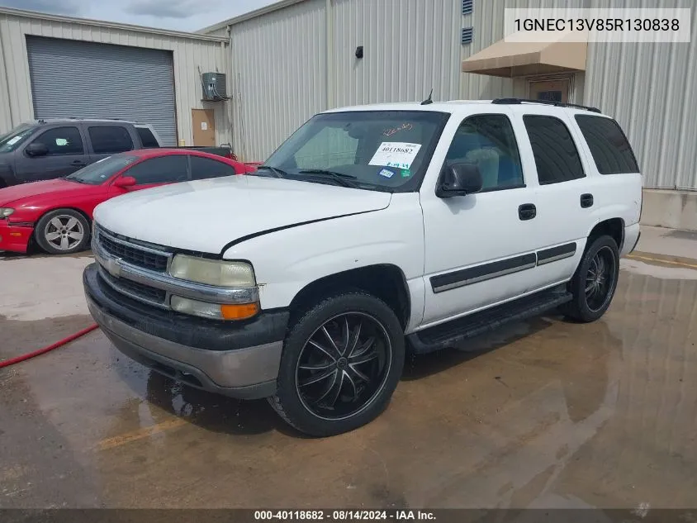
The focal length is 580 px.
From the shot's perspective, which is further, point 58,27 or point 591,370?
point 58,27

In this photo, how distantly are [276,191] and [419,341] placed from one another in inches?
51.6

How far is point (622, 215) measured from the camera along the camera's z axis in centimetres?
528

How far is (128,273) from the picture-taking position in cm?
319

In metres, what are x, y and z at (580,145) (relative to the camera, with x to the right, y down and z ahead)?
(1.96, -0.98, 4.89)

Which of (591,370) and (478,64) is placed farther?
(478,64)

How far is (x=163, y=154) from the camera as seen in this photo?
28.4 feet

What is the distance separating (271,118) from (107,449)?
17061mm

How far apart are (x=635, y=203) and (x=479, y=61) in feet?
22.0

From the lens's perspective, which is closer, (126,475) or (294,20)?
(126,475)

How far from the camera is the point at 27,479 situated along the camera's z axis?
294 cm

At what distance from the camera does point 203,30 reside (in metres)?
21.6

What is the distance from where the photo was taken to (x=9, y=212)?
25.4ft

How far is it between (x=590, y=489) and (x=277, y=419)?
180cm

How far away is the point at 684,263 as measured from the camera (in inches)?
310

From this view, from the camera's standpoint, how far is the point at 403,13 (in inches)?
561

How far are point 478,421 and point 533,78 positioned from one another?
9.94 meters

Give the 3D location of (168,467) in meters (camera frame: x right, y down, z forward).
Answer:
(-0.96, 1.09, 3.07)

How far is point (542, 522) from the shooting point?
2632 mm

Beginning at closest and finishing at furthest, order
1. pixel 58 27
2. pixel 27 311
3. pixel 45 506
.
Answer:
pixel 45 506 < pixel 27 311 < pixel 58 27

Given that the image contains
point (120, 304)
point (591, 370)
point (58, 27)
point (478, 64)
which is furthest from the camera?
point (58, 27)

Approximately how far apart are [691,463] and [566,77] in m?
9.94

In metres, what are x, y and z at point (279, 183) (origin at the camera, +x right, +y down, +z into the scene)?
(-0.47, -0.54, 3.95)
